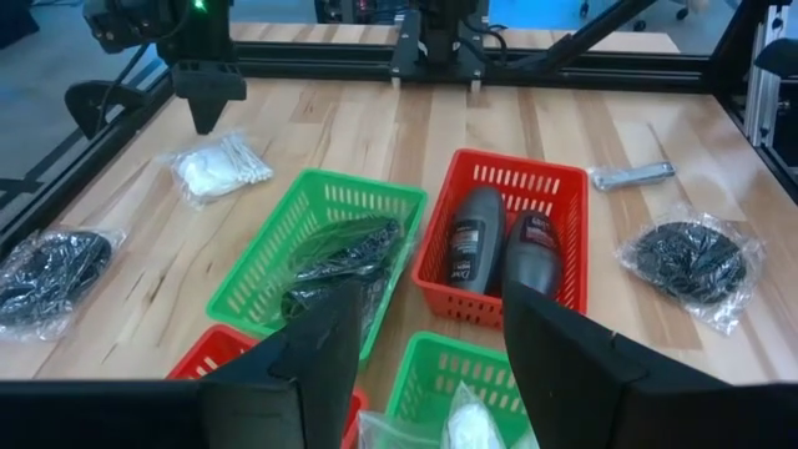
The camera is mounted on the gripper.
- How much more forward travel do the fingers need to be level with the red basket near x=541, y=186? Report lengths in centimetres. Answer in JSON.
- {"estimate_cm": 25.5}
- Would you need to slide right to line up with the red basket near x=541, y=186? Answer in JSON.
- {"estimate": true}
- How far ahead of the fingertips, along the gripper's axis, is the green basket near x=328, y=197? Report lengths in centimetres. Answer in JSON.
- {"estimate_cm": 25.2}
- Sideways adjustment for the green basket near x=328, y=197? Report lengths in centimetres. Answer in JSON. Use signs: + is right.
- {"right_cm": -7.6}
